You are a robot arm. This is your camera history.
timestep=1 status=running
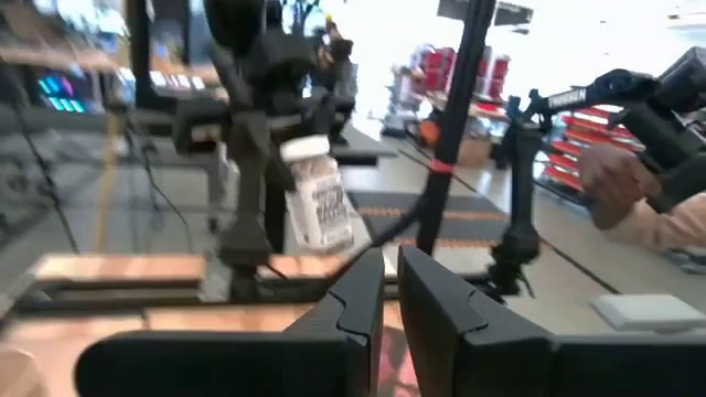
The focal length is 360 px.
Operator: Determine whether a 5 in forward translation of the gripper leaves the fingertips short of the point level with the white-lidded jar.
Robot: yes
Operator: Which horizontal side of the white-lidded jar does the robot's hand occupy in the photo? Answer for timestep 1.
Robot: right
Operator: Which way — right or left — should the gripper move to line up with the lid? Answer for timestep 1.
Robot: left
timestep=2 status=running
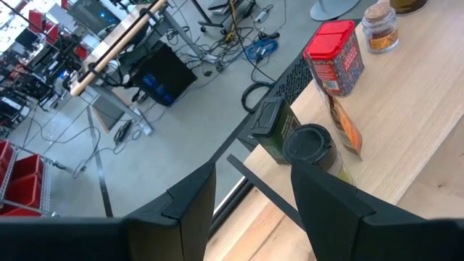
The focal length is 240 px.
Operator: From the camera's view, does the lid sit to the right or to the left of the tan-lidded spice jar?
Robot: left
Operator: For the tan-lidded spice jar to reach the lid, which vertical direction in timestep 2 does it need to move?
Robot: down
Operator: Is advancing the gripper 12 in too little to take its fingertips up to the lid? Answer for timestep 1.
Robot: no
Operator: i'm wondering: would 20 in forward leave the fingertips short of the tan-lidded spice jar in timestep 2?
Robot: no
